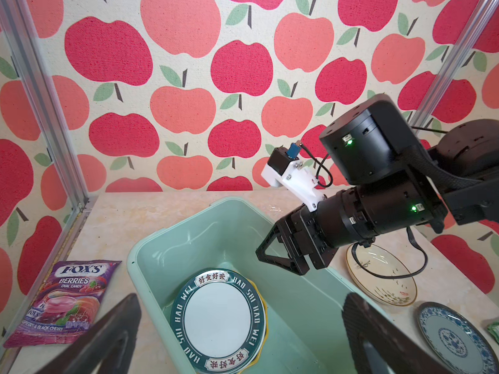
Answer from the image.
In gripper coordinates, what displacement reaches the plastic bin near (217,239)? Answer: Left 5.4 cm, down 23.7 cm and forward 31.7 cm
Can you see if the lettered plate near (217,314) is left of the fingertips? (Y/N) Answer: Y
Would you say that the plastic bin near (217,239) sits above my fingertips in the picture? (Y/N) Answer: Y
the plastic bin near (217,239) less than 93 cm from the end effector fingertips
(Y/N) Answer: Y
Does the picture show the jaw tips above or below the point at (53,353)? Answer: Above
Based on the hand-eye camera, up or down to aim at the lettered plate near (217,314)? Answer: Down
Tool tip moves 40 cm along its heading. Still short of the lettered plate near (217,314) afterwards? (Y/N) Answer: N
